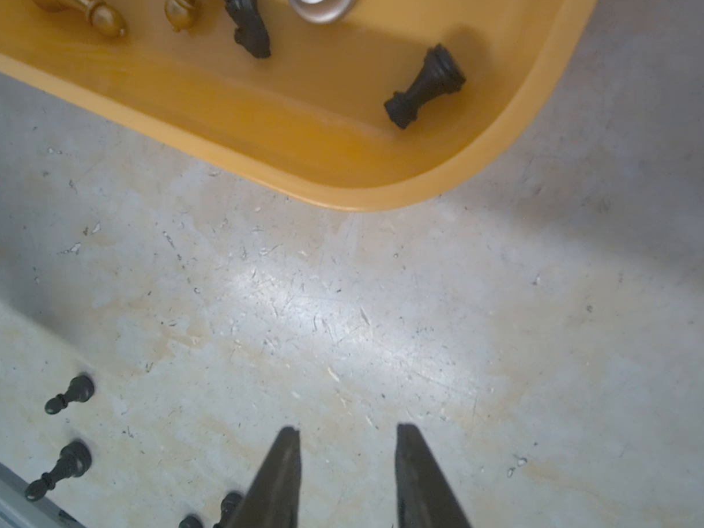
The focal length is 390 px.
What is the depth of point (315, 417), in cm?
19.3
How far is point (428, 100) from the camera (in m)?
0.138
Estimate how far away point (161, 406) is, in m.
0.226
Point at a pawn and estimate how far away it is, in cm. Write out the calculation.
Position in the image: (439, 79)
Edge pixels: (386, 110), (454, 62)
Size in the image = √((454 − 386)² + (110 − 62)²) = 83 px
Real size ≈ 2.8 cm
Distance = focal length × real size ÷ size in the image = 390 × 2.8 ÷ 83 = 13.2 cm
